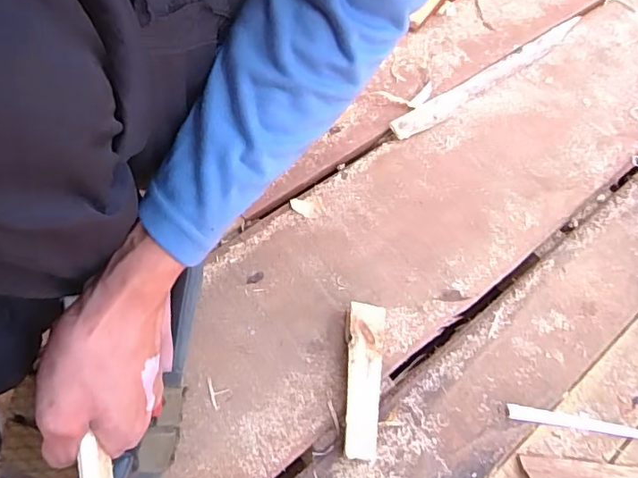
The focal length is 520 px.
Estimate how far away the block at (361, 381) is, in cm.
41.9
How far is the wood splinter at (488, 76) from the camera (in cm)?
63.2
